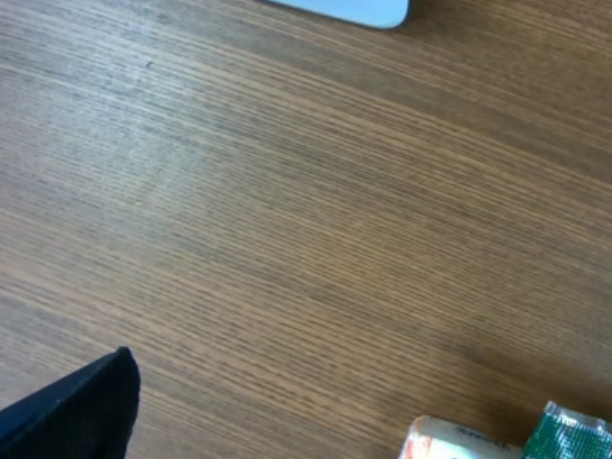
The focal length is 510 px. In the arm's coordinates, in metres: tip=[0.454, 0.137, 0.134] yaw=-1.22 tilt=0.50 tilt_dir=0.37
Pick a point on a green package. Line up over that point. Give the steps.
Green package: pixel (576, 447)
Spot straight below the gripper: (387, 291)
Error right in the image ≈ 0.069 m
Error up in the image ≈ -0.050 m
Image right, in the arm's axes = (cos(yaw), sin(yaw)) = (cos(-1.22), sin(-1.22)) = (0.344, -0.939)
Image up, in the arm's axes = (-sin(yaw), cos(yaw)) = (0.939, 0.344)
Move = error right × image right + error up × image up = 0.069 × (0.344, -0.939) + (-0.050) × (0.939, 0.344) = (-0.023, -0.082) m
Goal = tip + move = (0.454, 0.137) + (-0.023, -0.082) = (0.431, 0.055) m
Length of the move = √((-0.023)² + (-0.082)²) = 0.085 m
Lined up before moving (within 0.02 m)? 0.085 ≥ 0.02, so no
